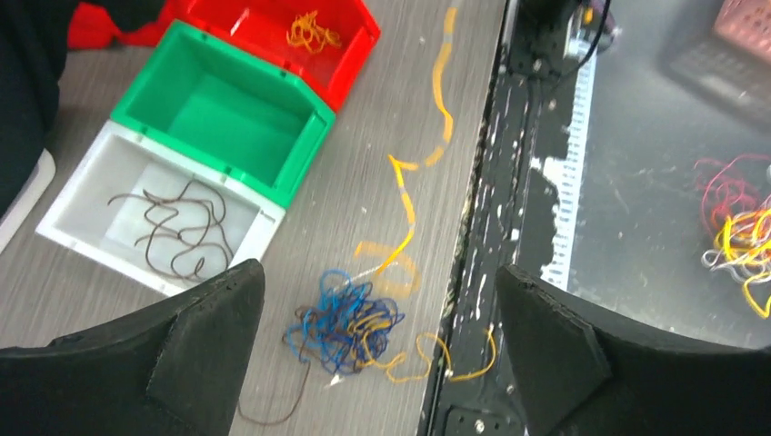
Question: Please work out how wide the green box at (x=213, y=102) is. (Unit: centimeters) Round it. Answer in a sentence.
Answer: The green box at (x=213, y=102) is roughly 12 centimeters across.

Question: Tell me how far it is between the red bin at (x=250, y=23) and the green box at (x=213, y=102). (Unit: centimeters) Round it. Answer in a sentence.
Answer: As the crow flies, the red bin at (x=250, y=23) to the green box at (x=213, y=102) is 11 centimeters.

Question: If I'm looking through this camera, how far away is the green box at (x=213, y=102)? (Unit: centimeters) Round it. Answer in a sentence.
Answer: The green box at (x=213, y=102) is at a depth of 46 centimeters.

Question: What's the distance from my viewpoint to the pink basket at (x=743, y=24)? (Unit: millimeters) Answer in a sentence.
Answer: In this image, the depth of the pink basket at (x=743, y=24) is roughly 512 millimeters.

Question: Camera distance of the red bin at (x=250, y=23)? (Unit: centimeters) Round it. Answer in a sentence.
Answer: Relative to the camera, the red bin at (x=250, y=23) sits at a depth of 48 centimeters.

